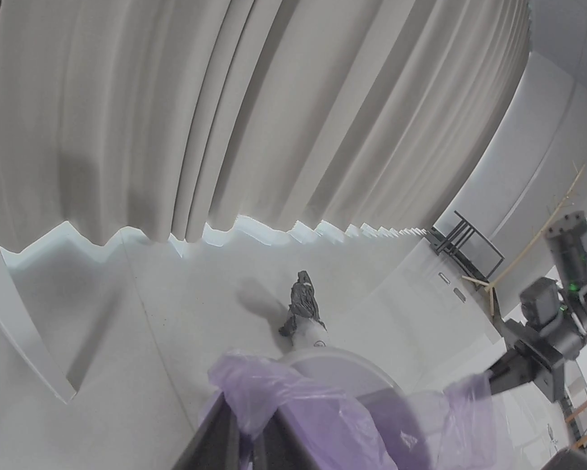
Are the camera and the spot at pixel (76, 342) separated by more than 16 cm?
Yes.
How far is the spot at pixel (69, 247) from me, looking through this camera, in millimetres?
384 mm.
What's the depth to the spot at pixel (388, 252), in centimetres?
139.4 cm.
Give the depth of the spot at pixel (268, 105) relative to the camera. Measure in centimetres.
52.3 cm.
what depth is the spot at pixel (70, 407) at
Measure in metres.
0.175 m.
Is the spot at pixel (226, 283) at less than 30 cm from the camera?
No.
